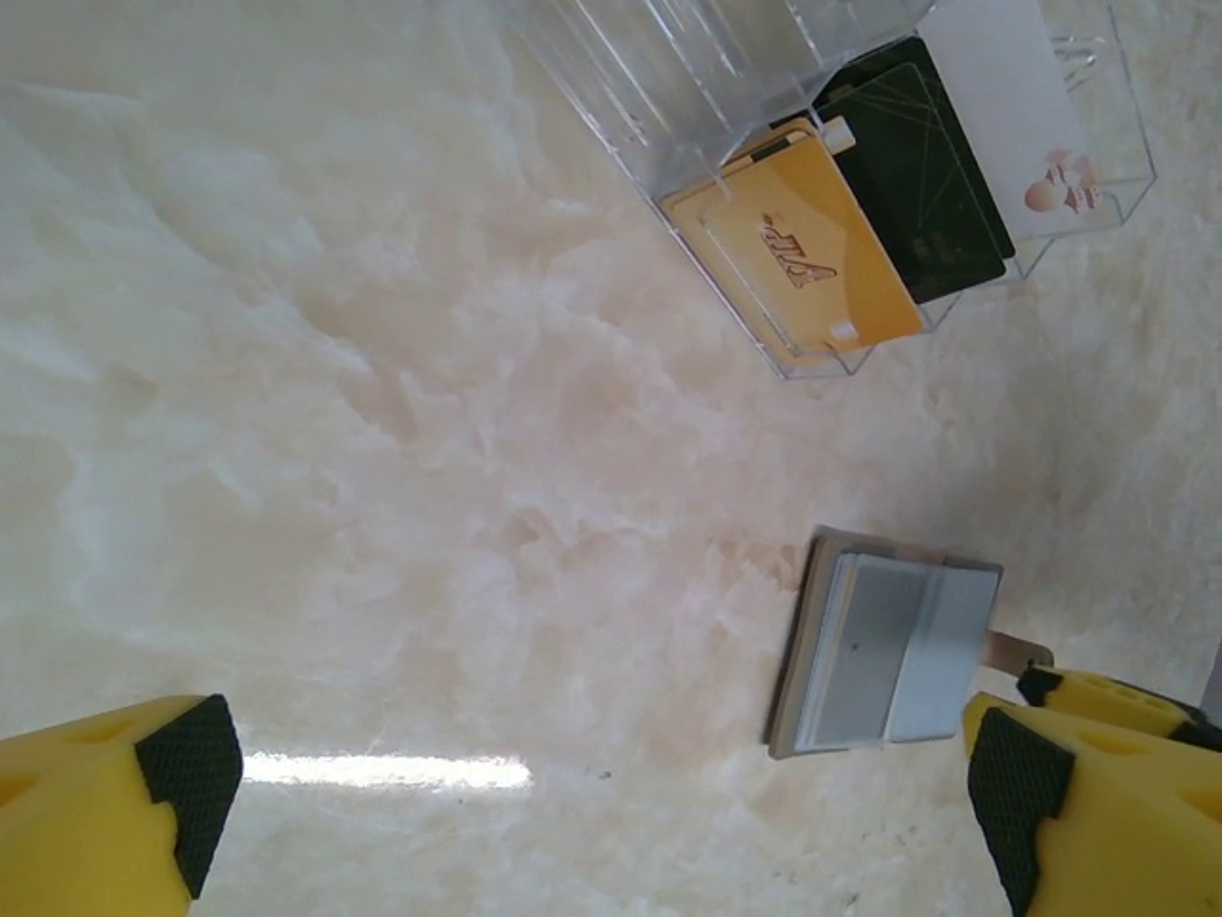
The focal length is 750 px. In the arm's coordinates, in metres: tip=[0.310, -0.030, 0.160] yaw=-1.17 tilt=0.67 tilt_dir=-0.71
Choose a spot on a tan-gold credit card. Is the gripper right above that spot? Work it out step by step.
Tan-gold credit card: at (787, 243)
Where the gripper would land: (306, 510)
Gap right in the picture ≈ 0.157 m
Gap up in the picture ≈ 0.080 m
Picture right, in the arm's axes = (cos(yaw), sin(yaw)) = (cos(-1.17), sin(-1.17)) = (0.390, -0.921)
Picture up, in the arm's axes = (-sin(yaw), cos(yaw)) = (0.921, 0.390)
Move = gap right · picture right + gap up · picture up = 0.157 · (0.390, -0.921) + 0.080 · (0.921, 0.390) = (0.135, -0.113) m
New position = tip + move = (0.310, -0.030) + (0.135, -0.113) = (0.445, -0.143) m
Distance to move = √(0.135² + (-0.113)²) = 0.176 m
Lined up (within 0.02 m)? 0.176 ≥ 0.02, so no
